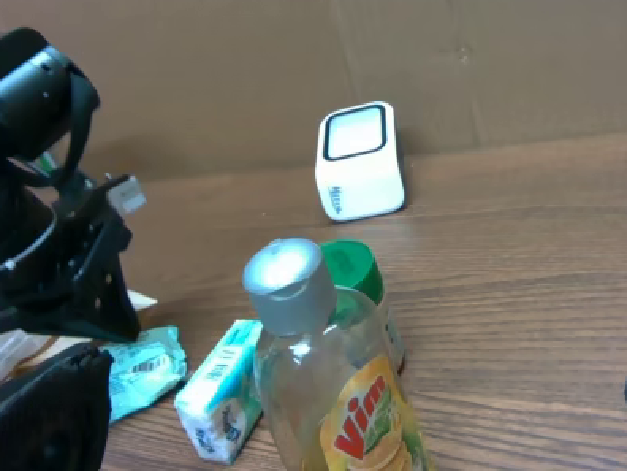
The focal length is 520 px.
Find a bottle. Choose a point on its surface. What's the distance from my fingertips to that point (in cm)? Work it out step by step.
Where the fingertips would meet: pixel (382, 371), depth ≈ 9.5 cm
Bottle: pixel (344, 425), depth ≈ 19.8 cm
Ahead = object depth − fingertip depth = 19.8 − 9.5 = 10.3 cm
Right of the fingertips ≈ -1.5 cm
Down from the fingertips ≈ 5.9 cm
Straight-line distance = √(ahead² + right² + down²) = √(10.3² + (-1.5)² + 5.9²) = 12.0 cm
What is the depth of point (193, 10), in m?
0.695
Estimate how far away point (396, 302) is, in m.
0.411
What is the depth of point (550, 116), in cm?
58.8
